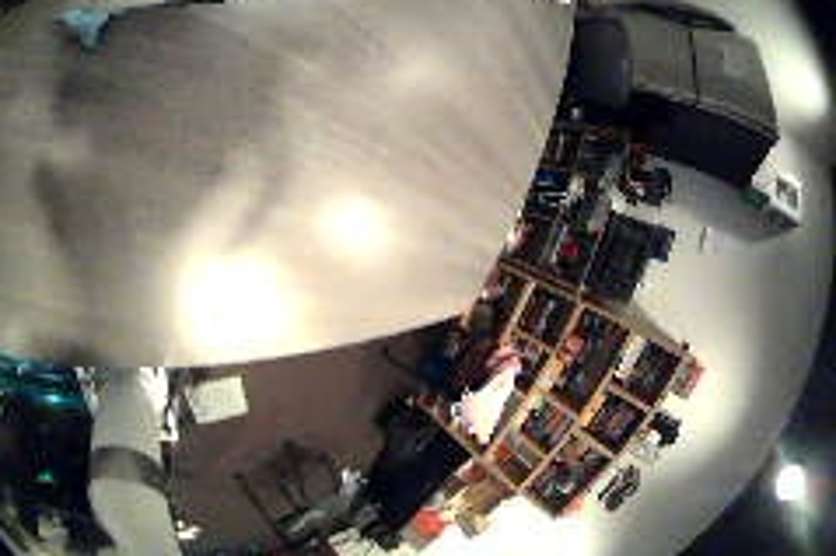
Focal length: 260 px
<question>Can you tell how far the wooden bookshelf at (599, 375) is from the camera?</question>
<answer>1.404m</answer>
